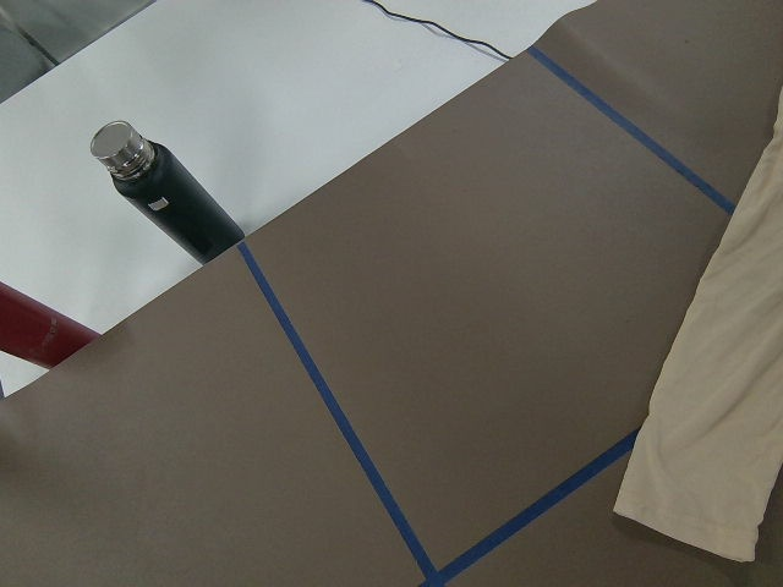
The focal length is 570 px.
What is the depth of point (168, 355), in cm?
59.7
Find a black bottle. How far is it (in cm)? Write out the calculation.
Pixel: (148, 174)
Endpoints: (143, 211), (185, 169)
Size in the image = sqrt((185 - 143)^2 + (211 - 169)^2) = 59 px
Actual size ≈ 6.6 cm
Distance from the camera = focal length * actual size / size in the image = 570 * 6.6 / 59 = 63.8 cm
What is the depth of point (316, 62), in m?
0.887
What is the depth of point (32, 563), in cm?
53.5
